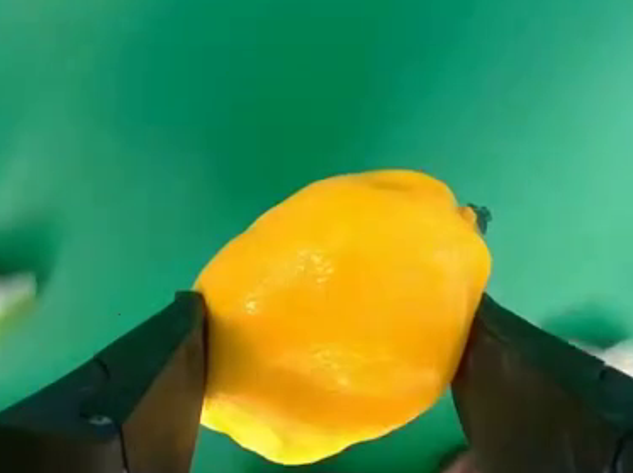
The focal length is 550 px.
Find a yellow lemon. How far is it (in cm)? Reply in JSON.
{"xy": [341, 312], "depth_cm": 8.7}
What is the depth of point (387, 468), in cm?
22.7
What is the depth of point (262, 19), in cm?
13.5
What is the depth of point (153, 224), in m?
0.166
